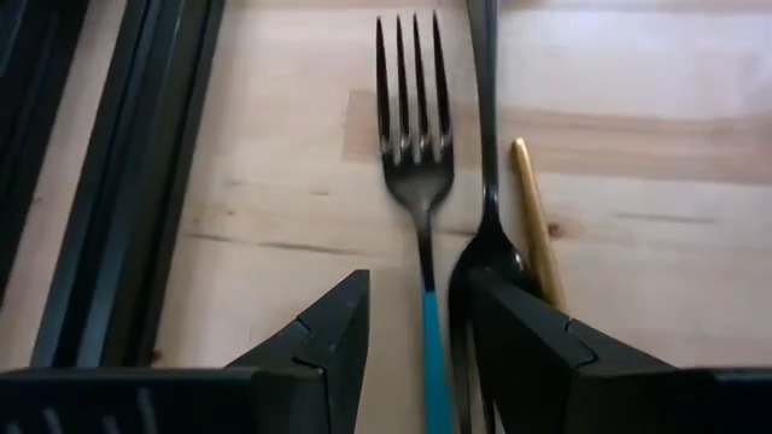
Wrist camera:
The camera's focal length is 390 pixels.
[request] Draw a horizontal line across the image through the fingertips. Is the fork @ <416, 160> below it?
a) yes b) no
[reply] b)
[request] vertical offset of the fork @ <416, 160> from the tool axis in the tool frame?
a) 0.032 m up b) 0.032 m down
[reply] a)
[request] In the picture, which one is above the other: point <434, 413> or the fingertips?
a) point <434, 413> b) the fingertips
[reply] b)
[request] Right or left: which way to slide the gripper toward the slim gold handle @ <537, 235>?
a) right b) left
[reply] a)
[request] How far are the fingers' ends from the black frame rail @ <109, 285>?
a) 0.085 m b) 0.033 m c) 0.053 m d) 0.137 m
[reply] a)
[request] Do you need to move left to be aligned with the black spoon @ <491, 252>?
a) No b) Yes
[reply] a)
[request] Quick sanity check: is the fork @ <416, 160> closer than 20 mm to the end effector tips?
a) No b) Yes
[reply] a)
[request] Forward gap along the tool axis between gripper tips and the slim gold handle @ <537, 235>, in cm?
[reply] 0.6 cm.
